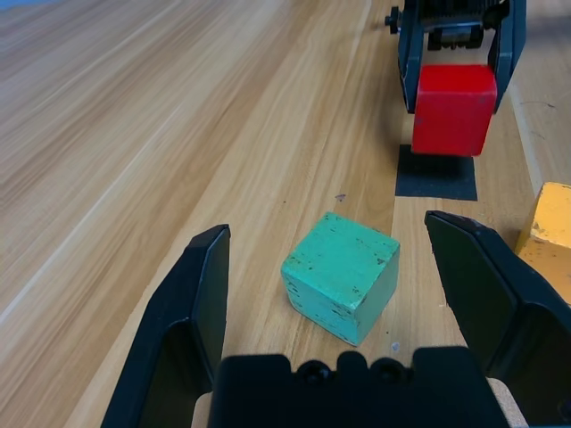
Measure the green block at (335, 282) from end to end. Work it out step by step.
Real span ≈ 5.4 cm
Endpoints: (312, 319), (369, 229)
Span in the image = √((369 − 312)² + (319 − 229)²) = 107 px
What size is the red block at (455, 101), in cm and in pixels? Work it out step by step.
Real span ≈ 5.4 cm
Endpoints: (451, 154), (458, 65)
Span in the image = √((458 − 451)² + (154 − 65)²) = 89 px
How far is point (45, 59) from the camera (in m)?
0.497
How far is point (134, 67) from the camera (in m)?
0.443
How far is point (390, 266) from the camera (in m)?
0.167
